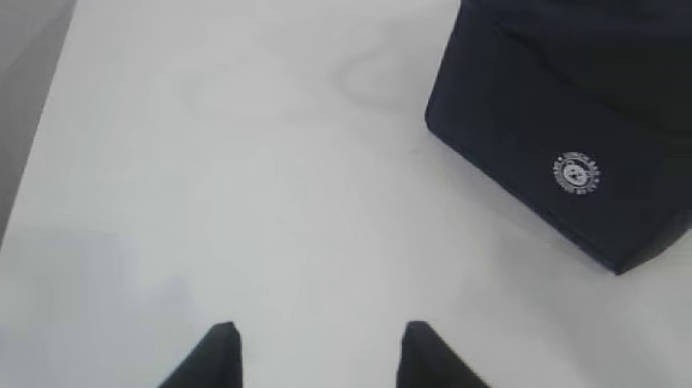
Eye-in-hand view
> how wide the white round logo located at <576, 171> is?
approx. 1.2 inches
